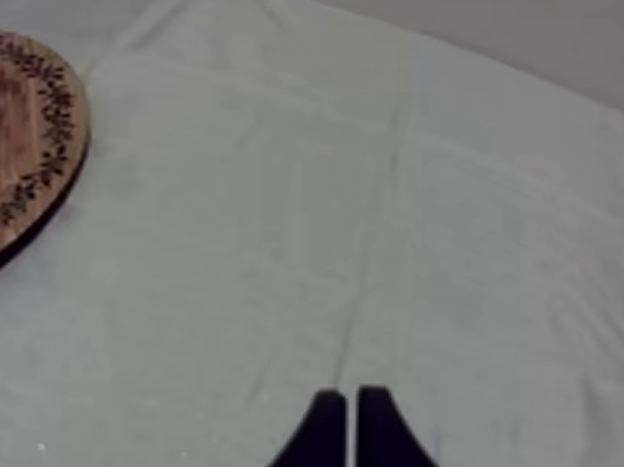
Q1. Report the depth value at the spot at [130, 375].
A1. About 11.5 inches.

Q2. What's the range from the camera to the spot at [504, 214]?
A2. About 16.9 inches.

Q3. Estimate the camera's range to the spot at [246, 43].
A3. About 20.9 inches.

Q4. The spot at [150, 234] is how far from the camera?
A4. About 14.2 inches.

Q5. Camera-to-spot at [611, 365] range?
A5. About 13.5 inches.

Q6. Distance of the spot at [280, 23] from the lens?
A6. About 22.2 inches.

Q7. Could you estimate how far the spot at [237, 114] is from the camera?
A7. About 18.0 inches.

